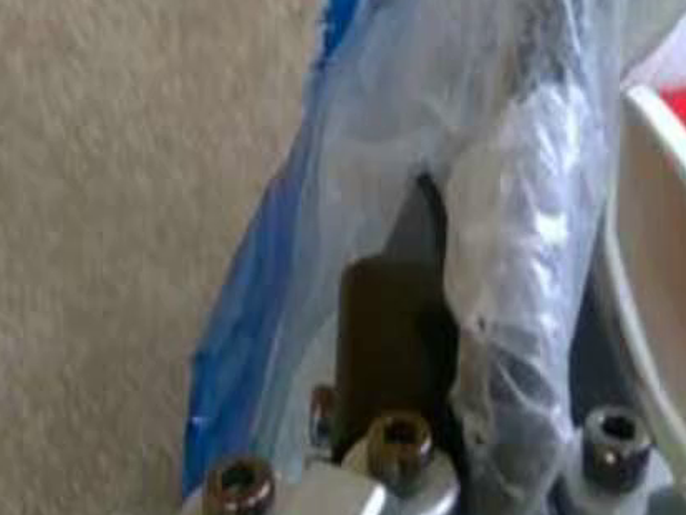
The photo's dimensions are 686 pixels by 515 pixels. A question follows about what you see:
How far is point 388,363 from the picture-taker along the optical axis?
0.11 metres

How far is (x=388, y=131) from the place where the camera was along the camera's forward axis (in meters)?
0.14

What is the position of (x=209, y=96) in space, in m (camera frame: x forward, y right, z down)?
(0.419, -0.068, -0.062)

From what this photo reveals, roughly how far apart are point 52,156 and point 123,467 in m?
0.11

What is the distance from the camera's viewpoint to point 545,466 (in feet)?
0.32

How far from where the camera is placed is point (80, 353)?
359 mm

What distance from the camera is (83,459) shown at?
1.137ft

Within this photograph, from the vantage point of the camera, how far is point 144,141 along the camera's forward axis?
39.8cm

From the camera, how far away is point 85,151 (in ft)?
1.26

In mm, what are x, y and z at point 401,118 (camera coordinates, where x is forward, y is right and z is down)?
(141, 10, -18)

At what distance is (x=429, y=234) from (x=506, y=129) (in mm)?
19

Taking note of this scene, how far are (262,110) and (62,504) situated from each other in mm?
178

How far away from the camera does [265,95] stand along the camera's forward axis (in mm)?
433

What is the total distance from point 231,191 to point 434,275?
29.9 cm

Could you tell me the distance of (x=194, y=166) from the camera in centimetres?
40.4

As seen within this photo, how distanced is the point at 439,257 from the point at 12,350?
27.7cm

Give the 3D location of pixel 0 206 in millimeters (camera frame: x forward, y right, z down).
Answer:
(361, -151, -17)
